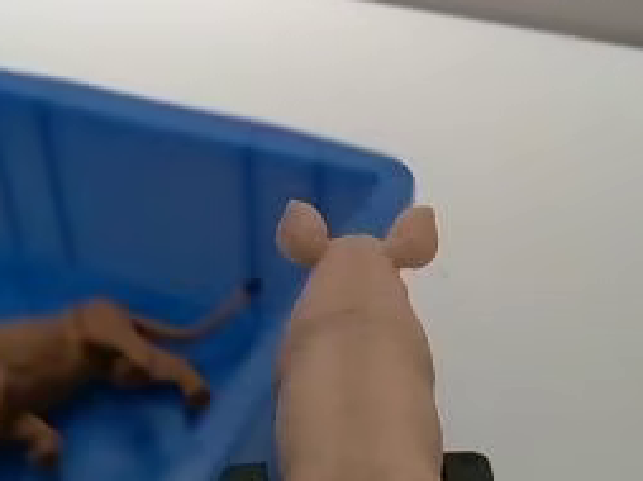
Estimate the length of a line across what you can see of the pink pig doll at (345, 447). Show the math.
Real size: about 2.7 cm
Edges: (276, 446), (443, 450)
Size in the image = sqrt((443 - 276)^2 + (450 - 446)^2) = 167 px
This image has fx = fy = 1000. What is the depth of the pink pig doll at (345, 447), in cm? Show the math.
Distance from the camera = focal length * real size / size in the image = 1000 * 2.7 / 167 = 16.2 cm
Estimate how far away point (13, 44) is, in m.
0.510
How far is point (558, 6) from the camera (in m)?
0.523
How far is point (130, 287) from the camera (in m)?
0.348
